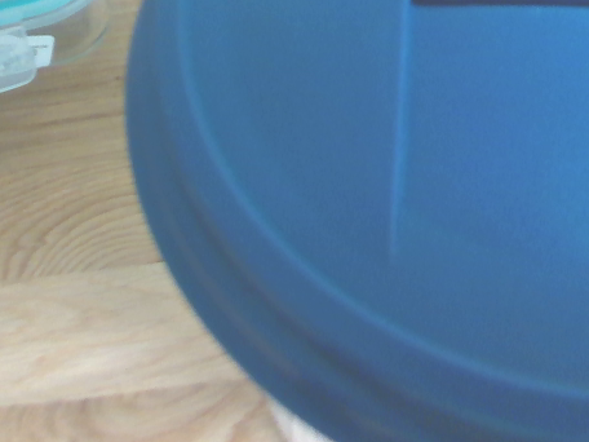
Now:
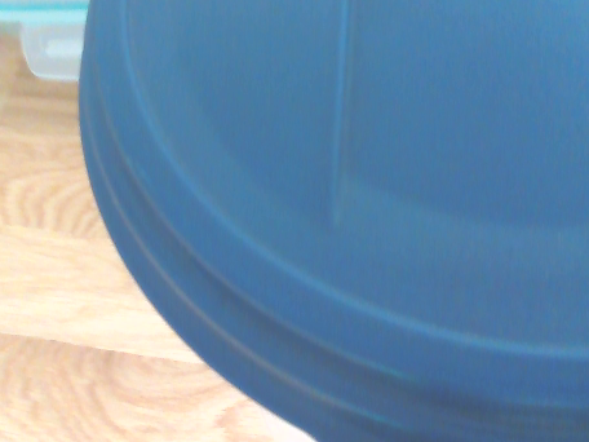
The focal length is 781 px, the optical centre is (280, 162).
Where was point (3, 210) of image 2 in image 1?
out of view
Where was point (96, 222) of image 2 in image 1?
[29, 262]
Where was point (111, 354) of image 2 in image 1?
[86, 402]
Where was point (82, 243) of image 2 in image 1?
[19, 288]
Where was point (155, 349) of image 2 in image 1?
[137, 382]
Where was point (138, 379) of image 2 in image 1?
[126, 420]
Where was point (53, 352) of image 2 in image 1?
[16, 418]
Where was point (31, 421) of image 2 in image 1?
out of view
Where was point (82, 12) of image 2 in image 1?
out of view
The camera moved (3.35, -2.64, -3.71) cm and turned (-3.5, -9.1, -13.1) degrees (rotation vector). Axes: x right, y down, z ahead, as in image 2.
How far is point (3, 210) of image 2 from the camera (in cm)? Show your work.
Same point in image 1: out of view, so can't triangulate
Depth by eye ≈ 38.1 cm
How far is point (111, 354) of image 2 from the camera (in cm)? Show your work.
Same point in image 1: (86, 402)
Lens distortion: small
Without the rotation = (86, 402) rotated by (3.5, 9.1, 13.1) degrees = (173, 311)
Shift in x = 173 − 111 = 62 px
Pixels from centre = 173 − 280 = -107 px
Depth = (focal length × move right − pixels from centre × move ahead) / shift = (781 × 3.35 − (-107) × (-3.71)) / 62 = (2616.35 − 396.97) / 62 = 2219.38 / 62 = 35.8 cm
